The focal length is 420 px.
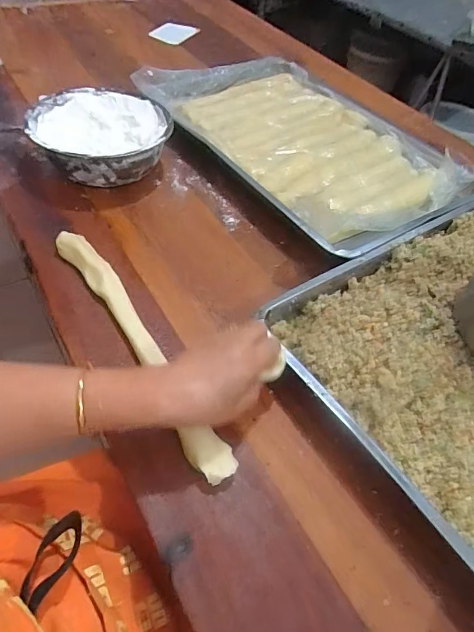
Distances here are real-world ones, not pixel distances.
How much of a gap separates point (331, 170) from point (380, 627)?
0.637 meters

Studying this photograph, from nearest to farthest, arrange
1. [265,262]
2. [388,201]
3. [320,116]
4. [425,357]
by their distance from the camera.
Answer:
[425,357] < [265,262] < [388,201] < [320,116]

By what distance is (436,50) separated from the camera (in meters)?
1.709

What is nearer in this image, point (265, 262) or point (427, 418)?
point (427, 418)

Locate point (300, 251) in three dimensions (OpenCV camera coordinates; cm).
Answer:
(9.5, -9.8, 62.4)

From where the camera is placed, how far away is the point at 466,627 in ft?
1.122

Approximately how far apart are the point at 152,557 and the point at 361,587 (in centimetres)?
20.7

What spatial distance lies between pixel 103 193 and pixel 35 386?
438mm

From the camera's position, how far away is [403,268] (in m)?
0.548

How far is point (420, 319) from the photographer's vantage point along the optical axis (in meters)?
0.459

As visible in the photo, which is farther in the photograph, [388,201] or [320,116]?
[320,116]

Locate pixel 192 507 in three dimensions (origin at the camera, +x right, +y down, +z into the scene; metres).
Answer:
(-0.041, 0.176, 0.386)

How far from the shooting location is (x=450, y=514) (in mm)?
387

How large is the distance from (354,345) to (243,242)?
0.272m

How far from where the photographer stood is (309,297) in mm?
530

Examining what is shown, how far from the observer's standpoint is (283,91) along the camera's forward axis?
0.895 metres

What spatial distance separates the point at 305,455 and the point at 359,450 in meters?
0.056

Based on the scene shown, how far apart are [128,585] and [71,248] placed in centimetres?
40.3

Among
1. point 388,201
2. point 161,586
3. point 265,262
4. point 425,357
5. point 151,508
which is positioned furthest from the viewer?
point 388,201

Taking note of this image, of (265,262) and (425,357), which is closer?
(425,357)

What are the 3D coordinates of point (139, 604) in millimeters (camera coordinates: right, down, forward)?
(-94, 276, 403)

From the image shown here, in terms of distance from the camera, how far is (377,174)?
73.5 cm

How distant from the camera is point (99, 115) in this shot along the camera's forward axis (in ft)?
2.393
